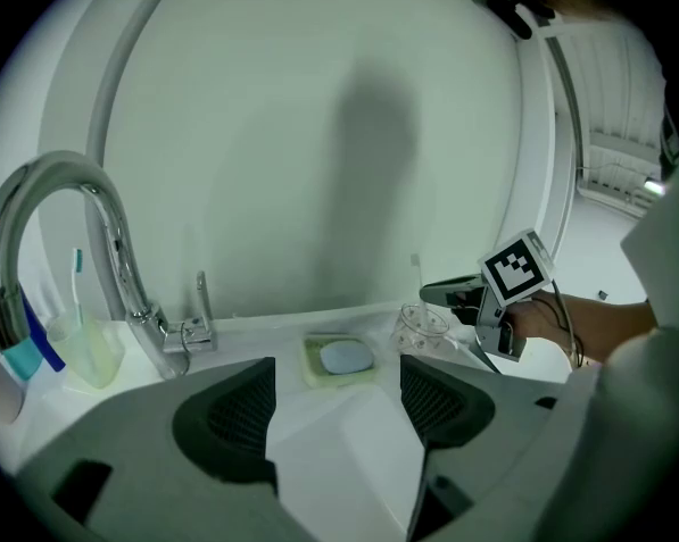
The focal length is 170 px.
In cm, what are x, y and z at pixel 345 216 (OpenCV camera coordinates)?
(1.3, -12.5, 38.1)

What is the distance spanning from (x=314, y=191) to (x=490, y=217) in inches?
32.03

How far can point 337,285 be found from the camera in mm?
443

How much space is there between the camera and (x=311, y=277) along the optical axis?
0.405 metres

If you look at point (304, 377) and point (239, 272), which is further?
point (239, 272)

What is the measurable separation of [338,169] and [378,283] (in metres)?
0.321

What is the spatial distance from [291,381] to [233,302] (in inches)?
9.48

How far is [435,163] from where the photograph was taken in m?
0.412

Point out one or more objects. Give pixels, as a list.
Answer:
- translucent pale green tumbler [88,351]

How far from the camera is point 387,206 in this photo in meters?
0.410

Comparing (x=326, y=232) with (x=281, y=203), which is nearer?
(x=281, y=203)

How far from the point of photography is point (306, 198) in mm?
334

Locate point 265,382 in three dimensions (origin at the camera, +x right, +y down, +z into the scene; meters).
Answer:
(-0.035, 0.053, 0.069)

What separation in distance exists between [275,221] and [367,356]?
303mm

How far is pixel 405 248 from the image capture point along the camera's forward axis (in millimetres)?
485

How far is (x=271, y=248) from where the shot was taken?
13.56 inches

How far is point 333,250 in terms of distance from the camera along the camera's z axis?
40.2cm
